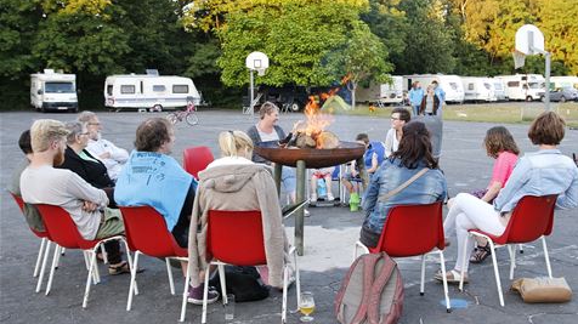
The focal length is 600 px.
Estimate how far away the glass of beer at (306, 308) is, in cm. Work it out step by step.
Edges: (309, 291), (304, 321)
Actual span ≈ 22.3 cm
Apparent span = √((309 - 304)² + (321 - 291)²) = 30 px
Depth = focal length · actual span / apparent span = 600 · 22.3 / 30 = 446.0 cm
